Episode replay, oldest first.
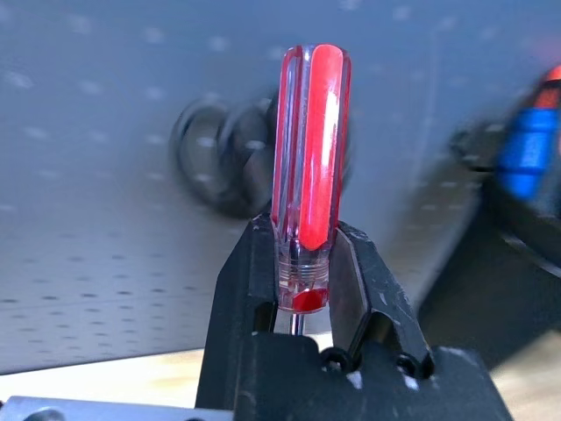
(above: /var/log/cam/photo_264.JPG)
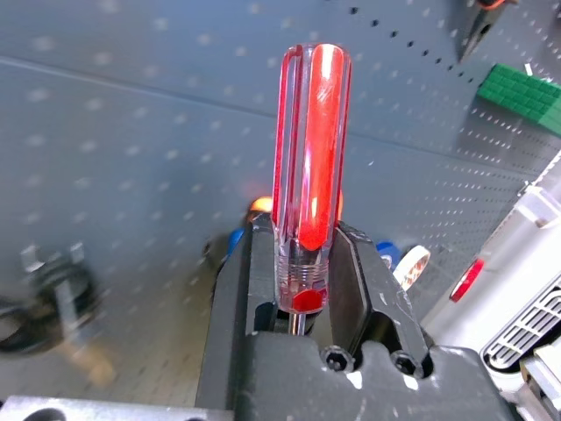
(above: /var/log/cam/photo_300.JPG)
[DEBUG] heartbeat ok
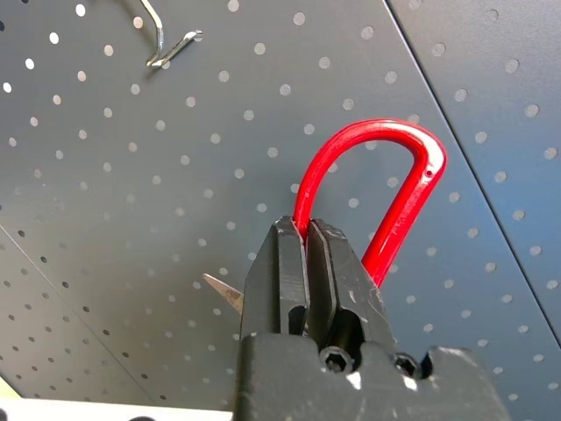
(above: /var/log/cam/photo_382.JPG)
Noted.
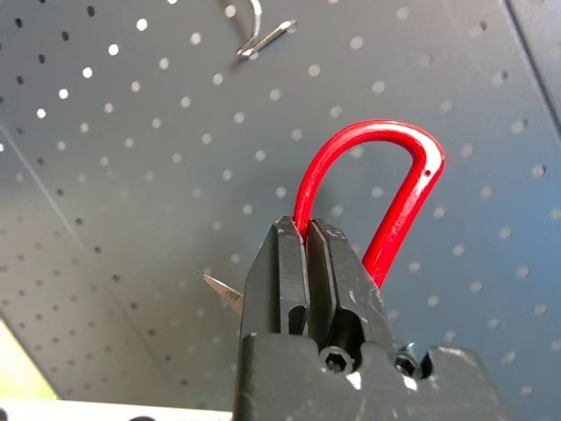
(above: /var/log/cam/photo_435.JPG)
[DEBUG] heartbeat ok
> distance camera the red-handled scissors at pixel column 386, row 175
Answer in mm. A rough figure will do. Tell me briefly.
Around 183 mm.
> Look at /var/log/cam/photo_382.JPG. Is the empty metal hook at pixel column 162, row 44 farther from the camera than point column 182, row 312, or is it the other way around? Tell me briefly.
Point column 182, row 312, I'd say.
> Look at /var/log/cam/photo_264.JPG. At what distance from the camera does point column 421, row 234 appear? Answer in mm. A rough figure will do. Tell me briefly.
About 299 mm from the camera.
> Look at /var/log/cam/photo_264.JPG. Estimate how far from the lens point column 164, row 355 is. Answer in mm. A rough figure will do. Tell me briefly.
About 372 mm from the camera.
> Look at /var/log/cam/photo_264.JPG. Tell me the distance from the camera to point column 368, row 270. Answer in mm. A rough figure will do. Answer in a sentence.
That's 93 mm.
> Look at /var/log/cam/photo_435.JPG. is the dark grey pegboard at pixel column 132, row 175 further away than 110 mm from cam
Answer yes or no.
yes
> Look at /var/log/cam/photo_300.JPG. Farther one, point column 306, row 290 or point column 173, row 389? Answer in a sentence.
The farther one is point column 173, row 389.
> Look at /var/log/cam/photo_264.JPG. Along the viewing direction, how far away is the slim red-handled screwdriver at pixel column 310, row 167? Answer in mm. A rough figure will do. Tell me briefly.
109 mm.
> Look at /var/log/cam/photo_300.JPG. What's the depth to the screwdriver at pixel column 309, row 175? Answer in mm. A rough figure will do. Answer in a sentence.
The camera is 113 mm from the screwdriver at pixel column 309, row 175.
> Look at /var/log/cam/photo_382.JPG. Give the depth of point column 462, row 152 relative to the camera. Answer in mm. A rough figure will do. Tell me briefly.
About 174 mm from the camera.
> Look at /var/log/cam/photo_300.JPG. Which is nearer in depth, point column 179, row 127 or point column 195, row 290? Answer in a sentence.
Point column 179, row 127 is closer to the camera.
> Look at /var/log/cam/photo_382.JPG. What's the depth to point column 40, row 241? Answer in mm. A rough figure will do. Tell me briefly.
Roughly 261 mm from the viewpoint.
